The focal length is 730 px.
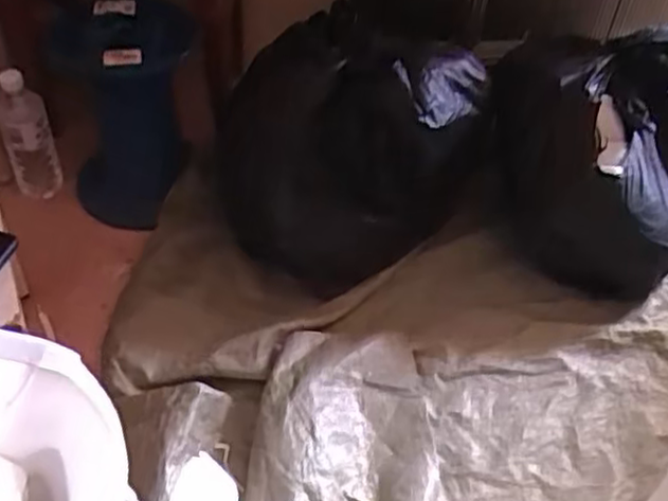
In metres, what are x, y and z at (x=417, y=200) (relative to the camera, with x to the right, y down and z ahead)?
(0.116, -0.069, 1.010)

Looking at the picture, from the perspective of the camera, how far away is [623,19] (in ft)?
4.328

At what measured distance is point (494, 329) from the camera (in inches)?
40.12

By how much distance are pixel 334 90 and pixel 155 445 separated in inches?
18.79

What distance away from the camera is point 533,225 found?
3.408 feet

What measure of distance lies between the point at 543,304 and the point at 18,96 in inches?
31.80

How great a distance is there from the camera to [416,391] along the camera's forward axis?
0.947 meters

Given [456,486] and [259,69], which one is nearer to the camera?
[456,486]

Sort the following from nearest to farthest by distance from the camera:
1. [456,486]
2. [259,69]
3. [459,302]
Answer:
[456,486] → [259,69] → [459,302]

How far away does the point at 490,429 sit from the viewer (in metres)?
0.924

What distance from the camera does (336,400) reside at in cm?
89.8

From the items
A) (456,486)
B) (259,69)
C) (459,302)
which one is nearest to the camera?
(456,486)

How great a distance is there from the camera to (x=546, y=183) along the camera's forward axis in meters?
1.001

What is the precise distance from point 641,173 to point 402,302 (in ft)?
1.235

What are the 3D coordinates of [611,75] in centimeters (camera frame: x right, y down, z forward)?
(38.7, -24.4, 101.9)

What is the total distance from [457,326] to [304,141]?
33.0 cm

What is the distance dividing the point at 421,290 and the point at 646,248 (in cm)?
32.2

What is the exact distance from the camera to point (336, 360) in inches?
36.79

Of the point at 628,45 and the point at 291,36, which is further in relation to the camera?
the point at 628,45

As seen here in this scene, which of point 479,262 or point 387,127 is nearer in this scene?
point 387,127

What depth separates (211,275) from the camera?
105.7 centimetres

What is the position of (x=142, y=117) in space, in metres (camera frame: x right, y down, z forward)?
(-0.272, -0.189, 1.032)

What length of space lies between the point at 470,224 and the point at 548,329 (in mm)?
185
